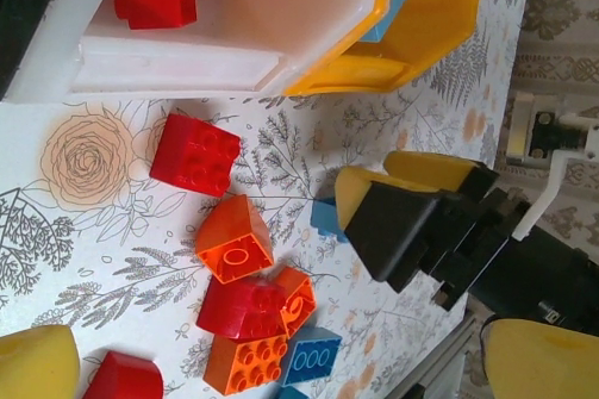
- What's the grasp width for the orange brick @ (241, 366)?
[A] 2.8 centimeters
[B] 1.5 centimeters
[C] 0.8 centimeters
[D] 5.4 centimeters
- [A]
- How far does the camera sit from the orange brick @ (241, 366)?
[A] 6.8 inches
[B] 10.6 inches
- [B]
